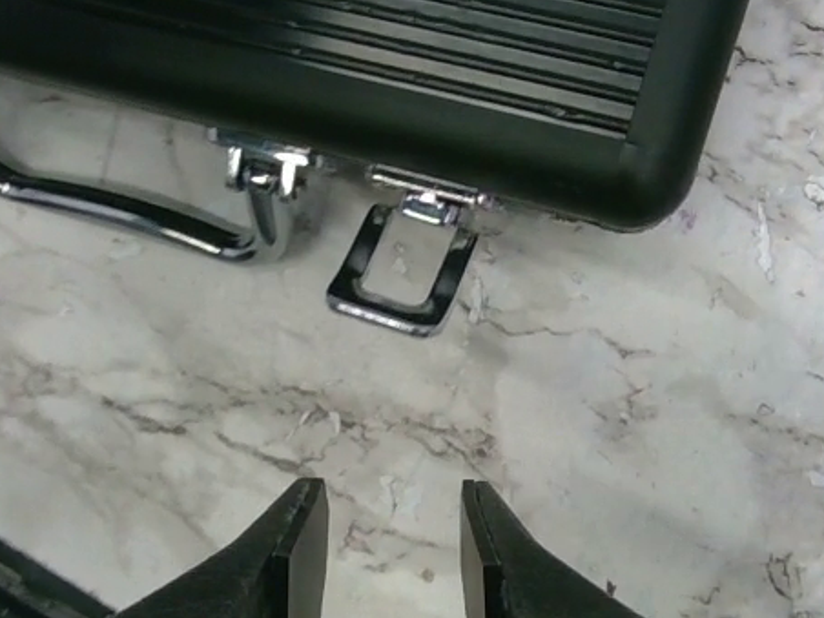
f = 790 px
1. What's the fingertip-to-target distance if the target is the chrome handle @ (x=104, y=201)? Use cm.
The distance separating the chrome handle @ (x=104, y=201) from the fingertips is 14.2 cm.
2. Is the silver latch @ (x=400, y=270) at a distance of less than 20 cm from the tips of the gripper fingers?
Yes.
